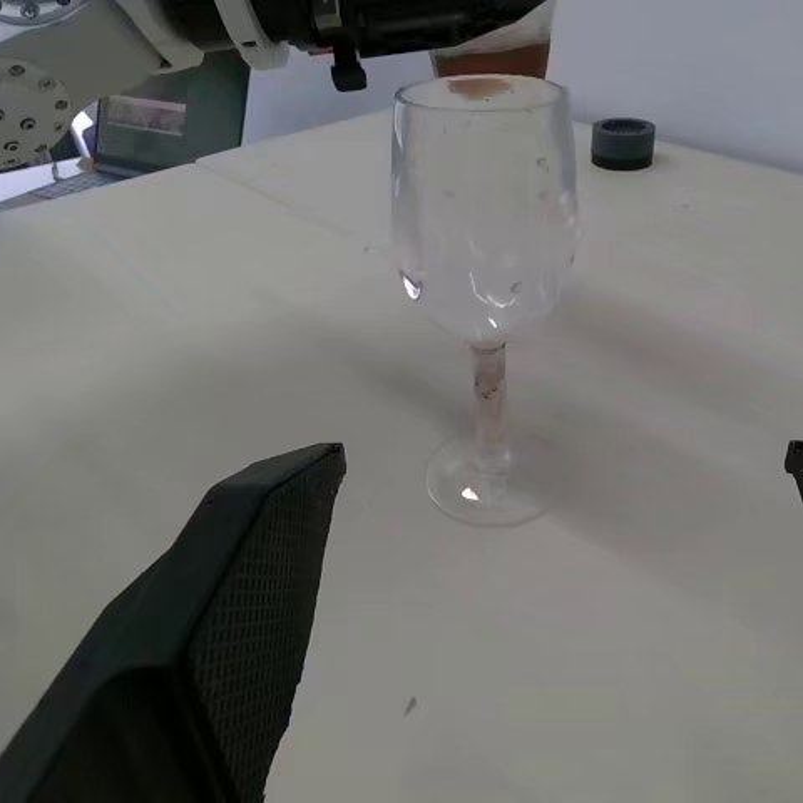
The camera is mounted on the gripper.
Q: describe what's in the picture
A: A clear stemmed glass stands on a white table between dark gripper fingers, with part of a robot arm, a laptop, a cup of reddish-brown liquid and a small dark round object behind it.
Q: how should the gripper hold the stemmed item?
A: Gently, upright, with light grip force
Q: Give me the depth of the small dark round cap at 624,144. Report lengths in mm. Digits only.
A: 631
